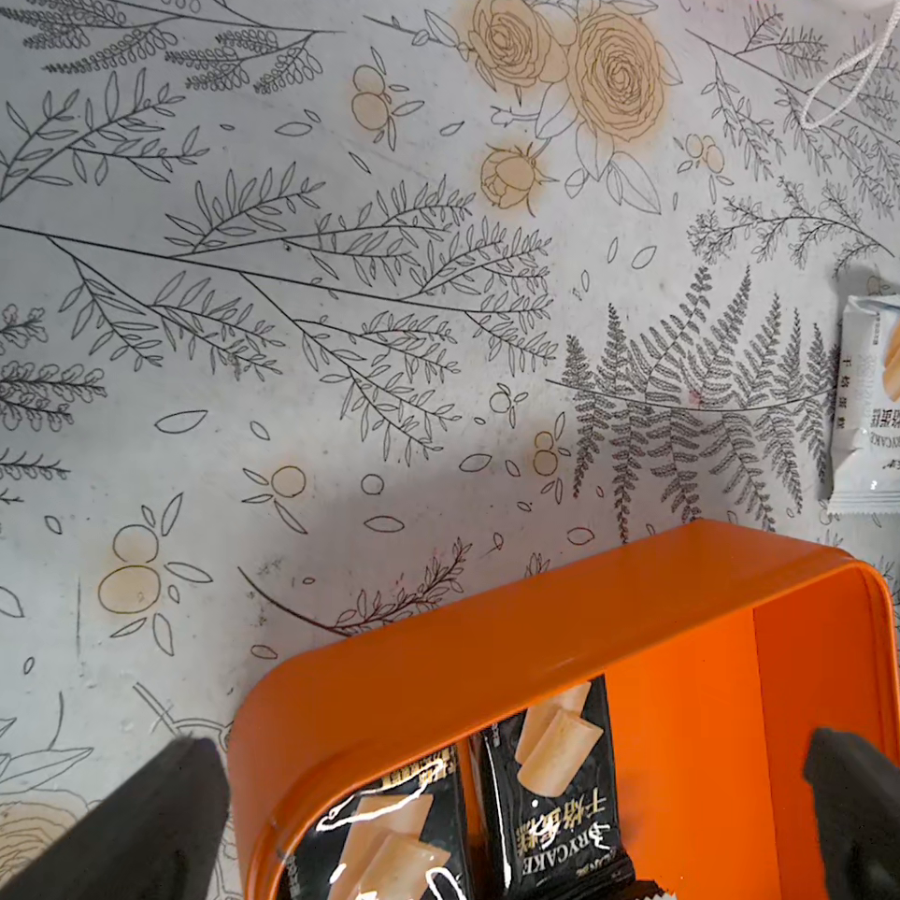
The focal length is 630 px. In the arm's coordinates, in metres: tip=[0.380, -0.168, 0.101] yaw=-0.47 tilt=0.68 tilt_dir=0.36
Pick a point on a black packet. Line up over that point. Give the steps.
Black packet: pixel (557, 835)
Spot straight below the gripper: (348, 604)
Error right in the picture ≈ 0.054 m
Error up in the picture ≈ -0.064 m
Picture right, in the arm's axes = (cos(yaw), sin(yaw)) = (cos(-0.47), sin(-0.47)) = (0.892, -0.453)
Picture up, in the arm's axes = (-sin(yaw), cos(yaw)) = (0.453, 0.892)
Move = error right * picture right + error up * picture up = 0.054 * (0.892, -0.453) + (-0.064) * (0.453, 0.892) = (0.019, -0.082) m
New position = tip + move = (0.380, -0.168) + (0.019, -0.082) = (0.399, -0.250) m
Length of the move = sqrt(0.019^2 + (-0.082)^2) = 0.084 m
Lined up to begin with (within 0.02 m)? 0.084 >= 0.02, so no
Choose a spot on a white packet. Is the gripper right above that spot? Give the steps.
White packet: pixel (875, 441)
Spot straight below the gripper: (348, 604)
Error right in the picture ≈ 0.210 m
Error up in the picture ≈ 0.038 m
Picture right, in the arm's axes = (cos(yaw), sin(yaw)) = (cos(-0.47), sin(-0.47)) = (0.892, -0.453)
Picture up, in the arm's axes = (-sin(yaw), cos(yaw)) = (0.453, 0.892)
Move = error right * picture right + error up * picture up = 0.210 * (0.892, -0.453) + 0.038 * (0.453, 0.892) = (0.205, -0.061) m
New position = tip + move = (0.380, -0.168) + (0.205, -0.061) = (0.585, -0.229) m
Length of the move = sqrt(0.205^2 + (-0.061)^2) = 0.214 m
Lined up (within 0.02 m)? 0.214 >= 0.02, so no
